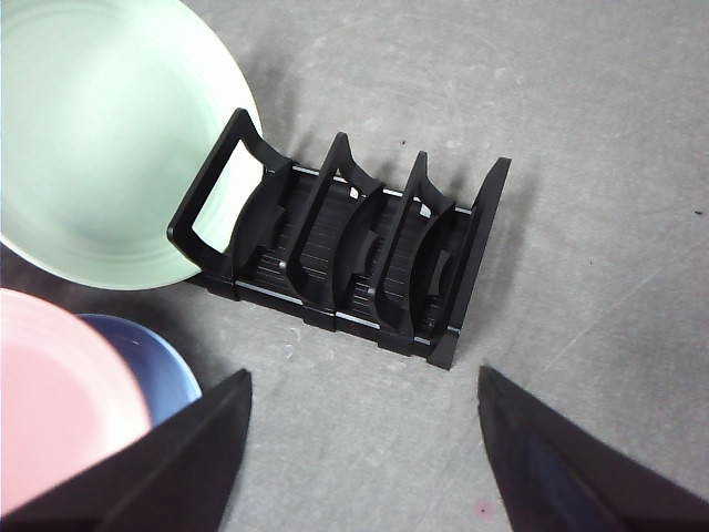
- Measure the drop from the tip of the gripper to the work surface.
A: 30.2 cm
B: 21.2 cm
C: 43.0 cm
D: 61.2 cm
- B
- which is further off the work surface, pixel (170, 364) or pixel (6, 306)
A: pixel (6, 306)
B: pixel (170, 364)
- A
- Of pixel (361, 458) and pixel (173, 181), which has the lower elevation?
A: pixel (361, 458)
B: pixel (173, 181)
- A
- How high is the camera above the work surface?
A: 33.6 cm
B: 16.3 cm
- A
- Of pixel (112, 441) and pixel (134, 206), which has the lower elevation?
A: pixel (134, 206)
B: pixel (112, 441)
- B
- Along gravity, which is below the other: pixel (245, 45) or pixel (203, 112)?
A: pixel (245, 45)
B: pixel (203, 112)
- A
